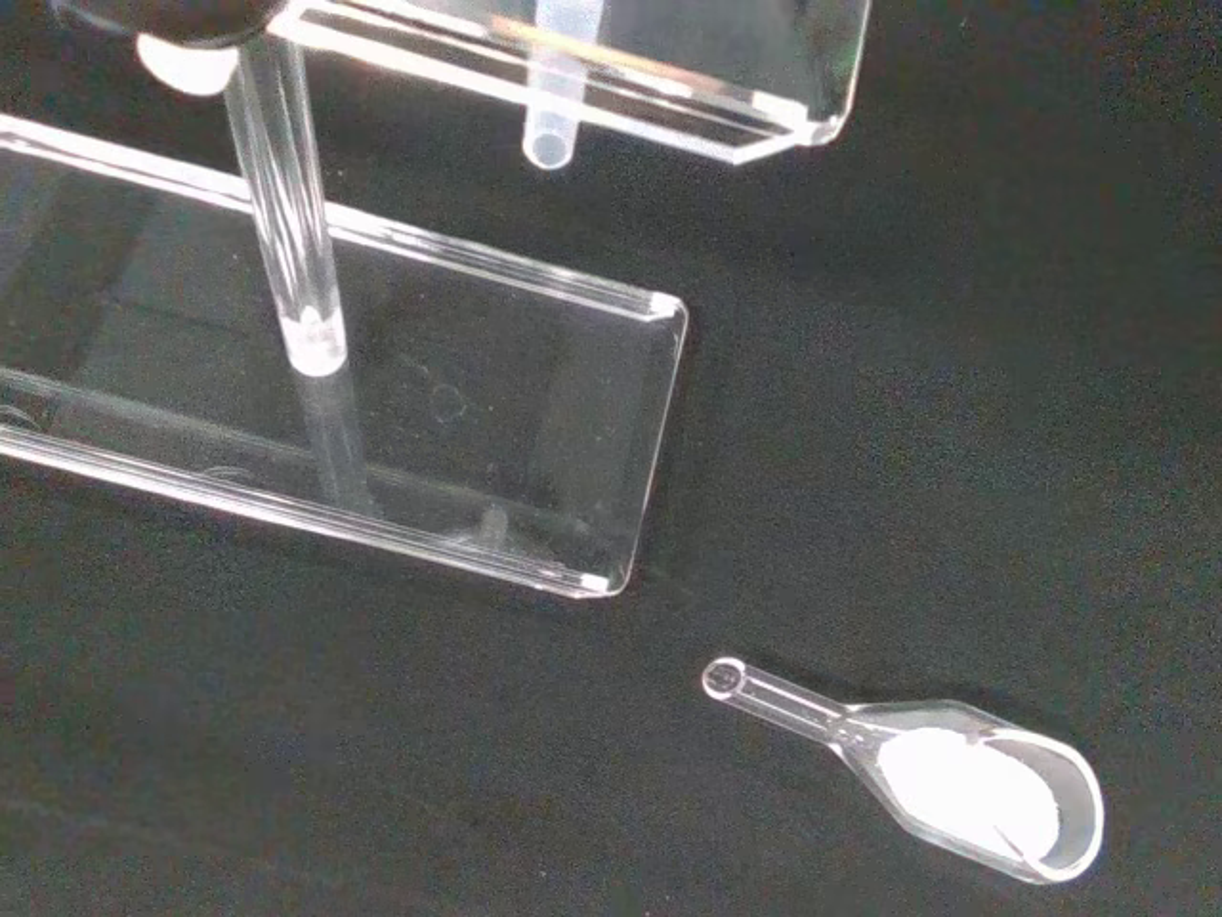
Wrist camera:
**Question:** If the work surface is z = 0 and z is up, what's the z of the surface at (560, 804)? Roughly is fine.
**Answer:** 0 millimeters.

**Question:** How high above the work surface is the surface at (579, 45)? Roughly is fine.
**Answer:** 184 millimeters.

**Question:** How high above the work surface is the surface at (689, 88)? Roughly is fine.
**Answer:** 183 millimeters.

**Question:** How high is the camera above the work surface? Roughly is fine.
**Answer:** 304 millimeters.

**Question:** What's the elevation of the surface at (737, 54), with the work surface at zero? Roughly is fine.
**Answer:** 185 millimeters.

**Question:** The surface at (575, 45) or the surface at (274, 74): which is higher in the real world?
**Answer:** The surface at (575, 45).

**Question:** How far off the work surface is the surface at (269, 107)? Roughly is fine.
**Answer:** 119 millimeters.

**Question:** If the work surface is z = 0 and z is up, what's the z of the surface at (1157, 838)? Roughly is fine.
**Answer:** 0 millimeters.

